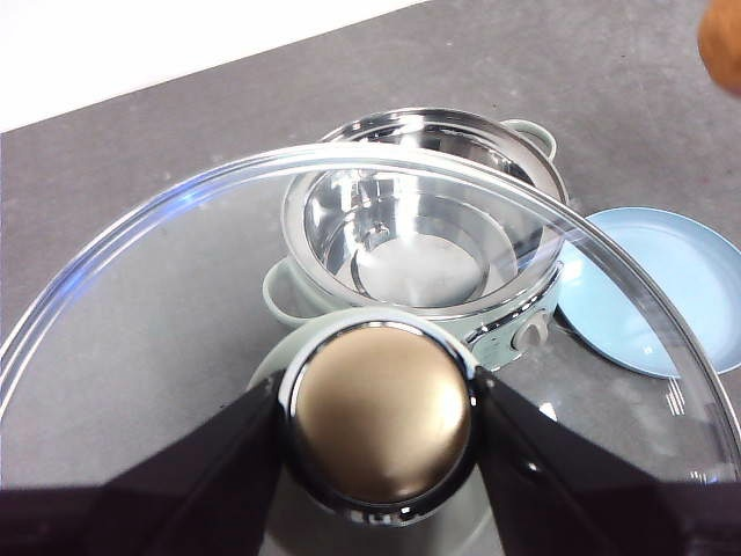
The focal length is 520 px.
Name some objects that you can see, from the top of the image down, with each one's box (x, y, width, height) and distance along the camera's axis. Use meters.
- electric cooking pot: [263, 108, 304, 260], 0.482 m
- light blue plate: [559, 207, 182, 171], 0.545 m

